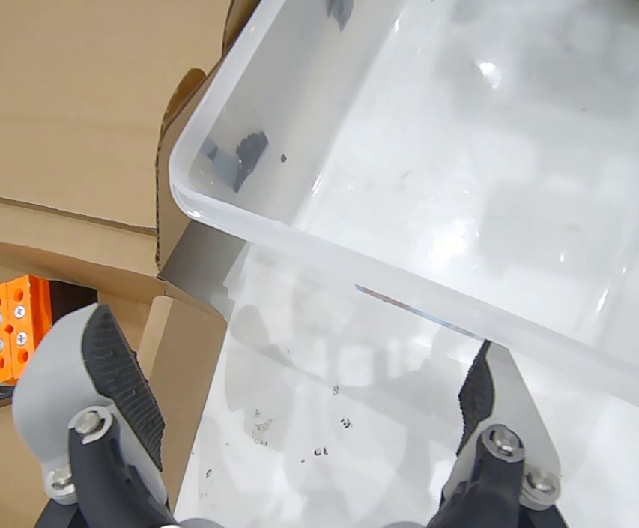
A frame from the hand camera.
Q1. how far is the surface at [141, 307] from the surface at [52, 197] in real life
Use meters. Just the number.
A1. 0.079

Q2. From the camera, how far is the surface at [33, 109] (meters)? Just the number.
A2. 0.229

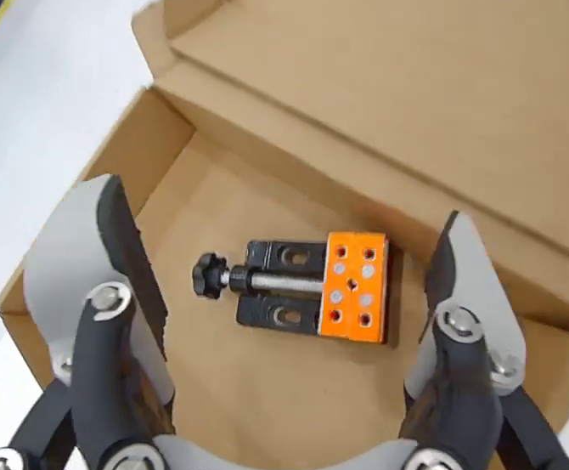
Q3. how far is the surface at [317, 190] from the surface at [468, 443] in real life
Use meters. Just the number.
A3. 0.209

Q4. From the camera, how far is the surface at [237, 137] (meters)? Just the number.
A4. 0.282

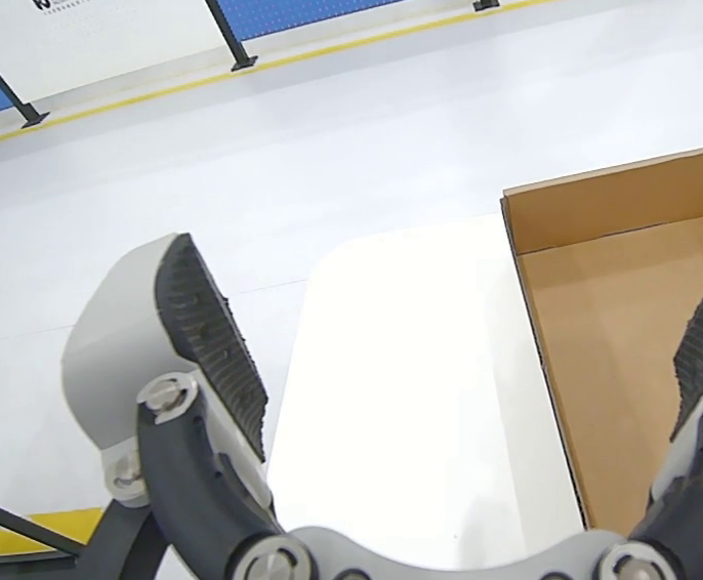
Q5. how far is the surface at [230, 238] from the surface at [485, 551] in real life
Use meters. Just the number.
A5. 1.619

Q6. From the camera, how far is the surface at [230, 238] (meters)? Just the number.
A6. 1.784

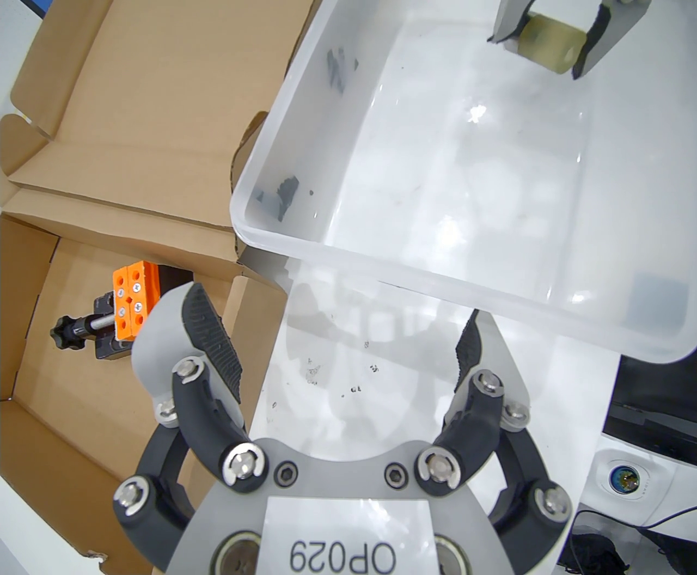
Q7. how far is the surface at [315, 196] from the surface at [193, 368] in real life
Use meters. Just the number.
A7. 0.151

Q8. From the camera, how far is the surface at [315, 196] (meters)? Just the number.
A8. 0.195

